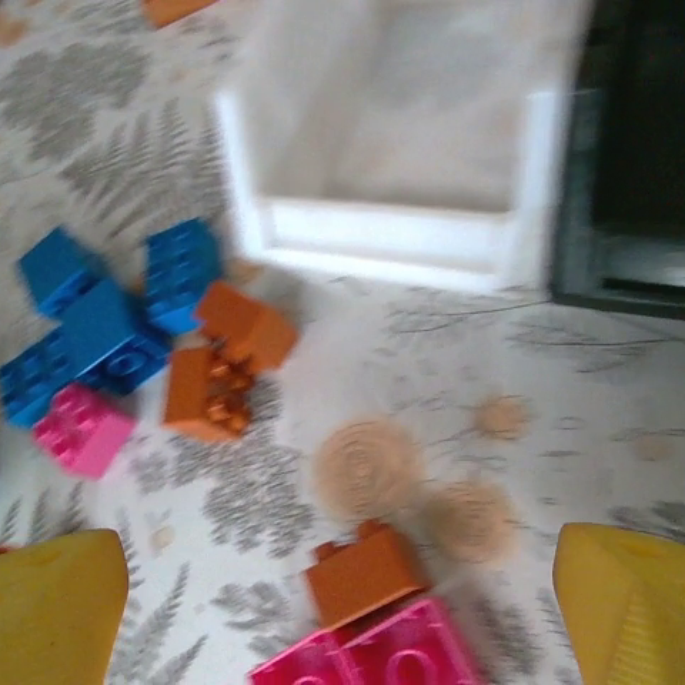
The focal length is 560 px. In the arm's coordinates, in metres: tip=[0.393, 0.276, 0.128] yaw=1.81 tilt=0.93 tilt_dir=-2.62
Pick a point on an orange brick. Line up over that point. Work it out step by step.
Orange brick: pixel (363, 574)
Spot straight below the gripper: (453, 579)
Offset right in the image: about -0.022 m
Offset up in the image: about 0.000 m
Image right, in the arm's axes = (cos(yaw), sin(yaw)) = (cos(1.81), sin(1.81)) = (-0.237, 0.972)
Image up, in the arm's axes = (-sin(yaw), cos(yaw)) = (-0.972, -0.237)
Move = offset right * image right + offset up * image up = -0.022 * (-0.237, 0.972) + 0.000 * (-0.972, -0.237) = (0.005, -0.021) m
Goal = tip + move = (0.393, 0.276) + (0.005, -0.021) = (0.398, 0.255) m
Distance to move = sqrt(0.005^2 + (-0.021)^2) = 0.022 m
Lined up already (within 0.02 m)? 0.022 >= 0.02, so no
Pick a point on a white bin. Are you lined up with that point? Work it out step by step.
White bin: pixel (386, 229)
Spot straight below the gripper: (453, 579)
Offset right in the image: about -0.004 m
Offset up in the image: about 0.114 m
Image right, in the arm's axes = (cos(yaw), sin(yaw)) = (cos(1.81), sin(1.81)) = (-0.237, 0.972)
Image up, in the arm's axes = (-sin(yaw), cos(yaw)) = (-0.972, -0.237)
Move = offset right * image right + offset up * image up = -0.004 * (-0.237, 0.972) + 0.114 * (-0.972, -0.237) = (-0.110, -0.031) m
Goal = tip + move = (0.393, 0.276) + (-0.110, -0.031) = (0.283, 0.245) m
Distance to move = sqrt((-0.110)^2 + (-0.031)^2) = 0.114 m
Lined up (within 0.02 m)? 0.114 >= 0.02, so no
